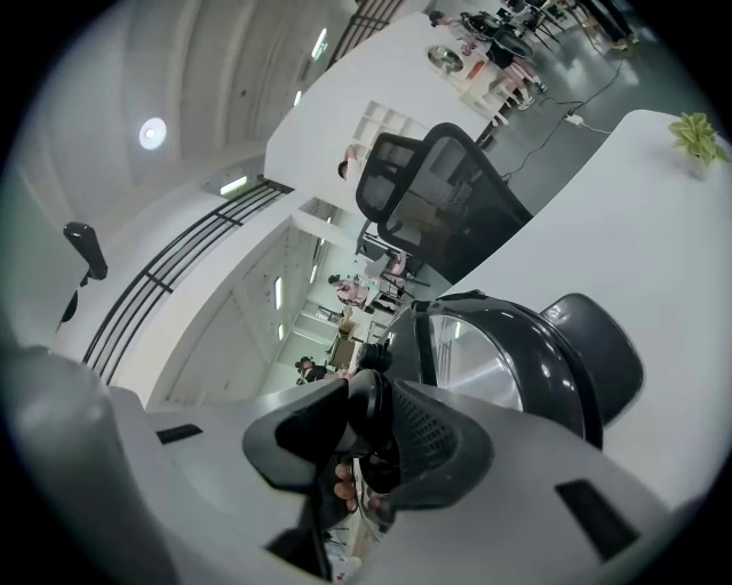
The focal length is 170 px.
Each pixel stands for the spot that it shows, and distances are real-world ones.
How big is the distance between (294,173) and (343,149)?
1.272 m

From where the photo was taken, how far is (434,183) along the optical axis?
1.726ft

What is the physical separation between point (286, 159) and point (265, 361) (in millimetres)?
6043

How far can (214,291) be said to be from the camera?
1.750m

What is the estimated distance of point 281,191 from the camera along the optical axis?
3552 mm

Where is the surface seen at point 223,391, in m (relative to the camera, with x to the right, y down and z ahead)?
(-3.572, 2.340, 3.101)

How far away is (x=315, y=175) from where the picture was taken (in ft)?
10.231

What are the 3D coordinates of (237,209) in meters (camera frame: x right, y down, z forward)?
(-2.691, -1.714, 2.760)

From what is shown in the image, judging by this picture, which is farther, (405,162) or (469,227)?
(469,227)

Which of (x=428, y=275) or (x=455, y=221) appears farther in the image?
(x=428, y=275)

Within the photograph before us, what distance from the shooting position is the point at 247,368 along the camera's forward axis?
418.8cm

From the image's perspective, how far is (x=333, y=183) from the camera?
3195 mm

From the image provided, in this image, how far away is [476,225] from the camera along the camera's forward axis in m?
0.561

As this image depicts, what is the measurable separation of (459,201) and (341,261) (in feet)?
19.982

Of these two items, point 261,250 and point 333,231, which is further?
point 333,231

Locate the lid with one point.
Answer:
[486, 360]

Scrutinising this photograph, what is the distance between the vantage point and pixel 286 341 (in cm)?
581.4

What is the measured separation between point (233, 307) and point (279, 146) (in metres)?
3.428
